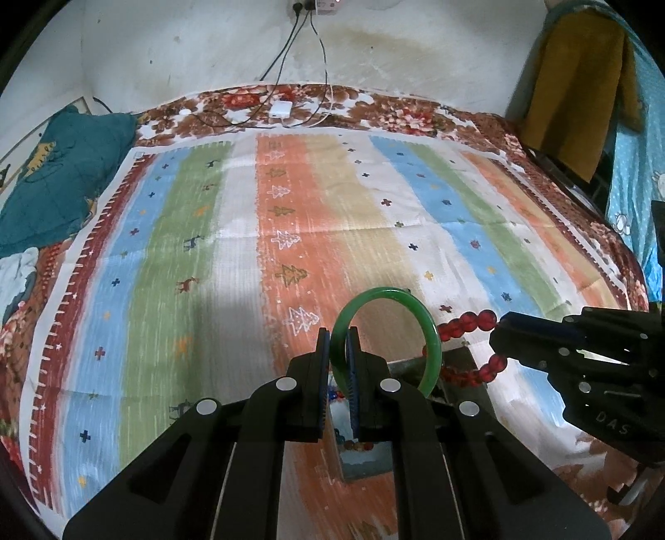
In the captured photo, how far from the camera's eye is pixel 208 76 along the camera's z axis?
663 millimetres

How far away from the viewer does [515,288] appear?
0.37m

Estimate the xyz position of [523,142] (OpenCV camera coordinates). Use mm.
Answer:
(910, -645, 878)

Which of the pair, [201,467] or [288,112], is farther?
[288,112]

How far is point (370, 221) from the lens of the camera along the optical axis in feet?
1.38

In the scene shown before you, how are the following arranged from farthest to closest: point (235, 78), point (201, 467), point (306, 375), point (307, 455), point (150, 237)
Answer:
point (235, 78), point (150, 237), point (307, 455), point (306, 375), point (201, 467)

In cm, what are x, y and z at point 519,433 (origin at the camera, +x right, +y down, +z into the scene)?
(22.2, 19.3, 20.5)

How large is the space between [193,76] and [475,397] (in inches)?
46.82

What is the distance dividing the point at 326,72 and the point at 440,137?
513 millimetres

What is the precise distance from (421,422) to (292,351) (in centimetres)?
21.7

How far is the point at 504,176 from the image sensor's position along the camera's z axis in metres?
0.72

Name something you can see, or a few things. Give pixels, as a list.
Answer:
- green bangle (432, 339)

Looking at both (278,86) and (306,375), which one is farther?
(278,86)

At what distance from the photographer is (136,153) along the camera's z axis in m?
0.50

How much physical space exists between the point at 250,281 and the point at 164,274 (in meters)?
0.13

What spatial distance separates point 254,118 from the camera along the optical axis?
0.68m

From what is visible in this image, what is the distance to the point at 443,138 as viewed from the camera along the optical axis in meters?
0.80

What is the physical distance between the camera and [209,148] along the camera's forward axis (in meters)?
0.54
